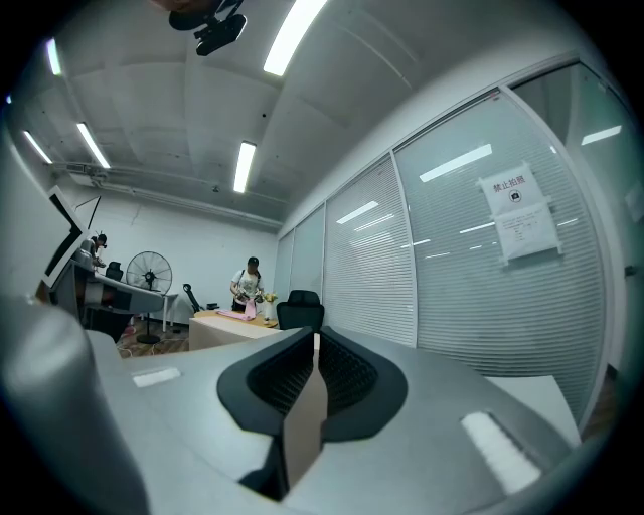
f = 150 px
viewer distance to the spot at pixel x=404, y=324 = 86.9 centimetres
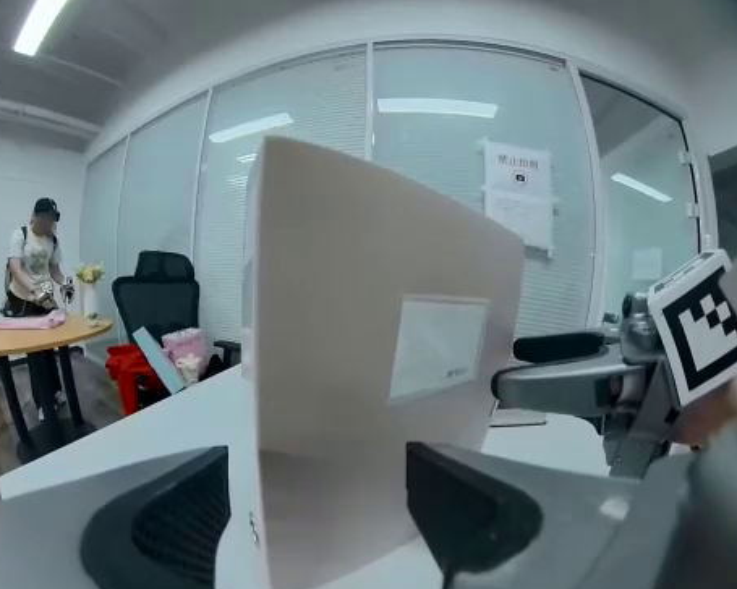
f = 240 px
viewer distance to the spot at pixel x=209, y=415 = 35.5 centimetres
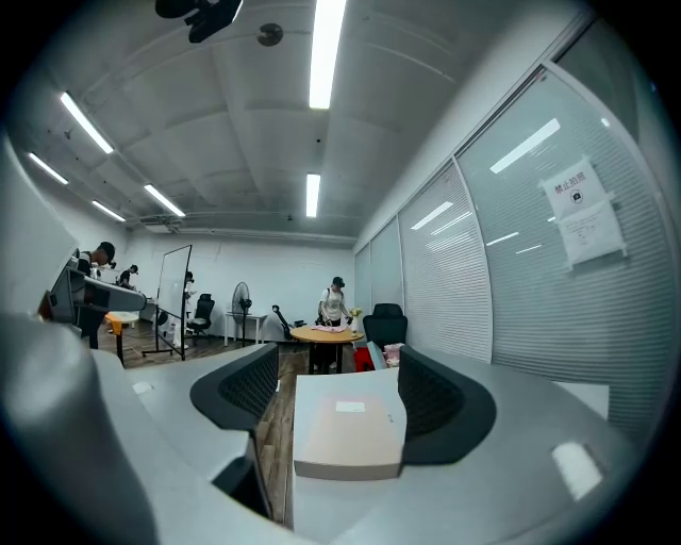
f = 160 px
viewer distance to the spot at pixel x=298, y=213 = 336.0 centimetres
